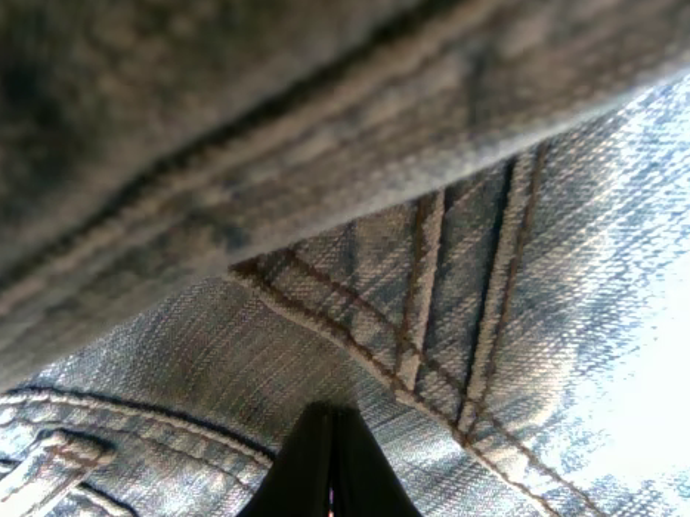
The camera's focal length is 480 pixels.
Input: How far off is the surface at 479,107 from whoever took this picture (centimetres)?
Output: 6.8
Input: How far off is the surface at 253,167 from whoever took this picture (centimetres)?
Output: 7.3
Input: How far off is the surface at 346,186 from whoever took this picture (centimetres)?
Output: 7.5
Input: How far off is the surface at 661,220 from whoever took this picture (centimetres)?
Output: 7.4
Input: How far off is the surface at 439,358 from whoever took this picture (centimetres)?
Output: 8.5
